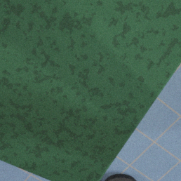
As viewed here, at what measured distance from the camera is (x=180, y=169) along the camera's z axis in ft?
0.42

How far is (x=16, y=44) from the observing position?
2.54 inches

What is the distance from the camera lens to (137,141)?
0.12m

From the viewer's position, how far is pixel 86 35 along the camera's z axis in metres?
0.06

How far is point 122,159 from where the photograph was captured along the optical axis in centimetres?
12.6

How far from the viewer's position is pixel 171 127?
0.12 meters

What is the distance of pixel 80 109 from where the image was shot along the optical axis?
0.237 feet
